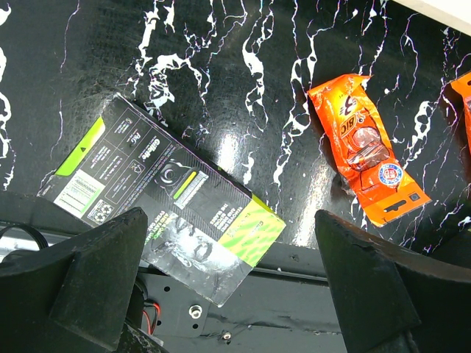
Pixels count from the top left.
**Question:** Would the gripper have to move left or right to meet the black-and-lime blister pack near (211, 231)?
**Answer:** left

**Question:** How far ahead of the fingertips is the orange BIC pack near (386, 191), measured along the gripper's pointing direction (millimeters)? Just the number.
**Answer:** 110

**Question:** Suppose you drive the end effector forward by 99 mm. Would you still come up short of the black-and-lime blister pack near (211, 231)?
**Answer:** no

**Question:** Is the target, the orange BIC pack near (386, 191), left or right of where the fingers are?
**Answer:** right

